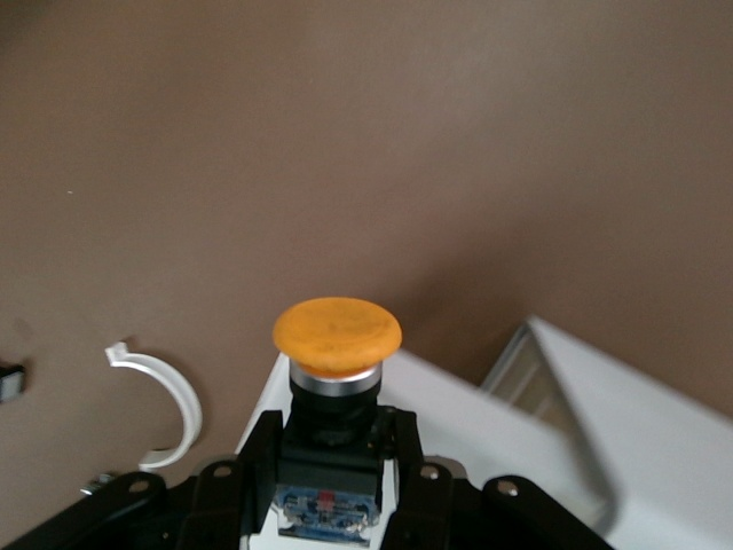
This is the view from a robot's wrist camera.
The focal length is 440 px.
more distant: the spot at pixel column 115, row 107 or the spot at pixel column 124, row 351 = The spot at pixel column 124, row 351.
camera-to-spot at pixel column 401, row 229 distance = 47.7 cm.
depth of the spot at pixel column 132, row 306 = 56.1 cm.
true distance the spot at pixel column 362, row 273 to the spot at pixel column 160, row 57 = 31.5 cm.
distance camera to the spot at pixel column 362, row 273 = 49.8 cm.
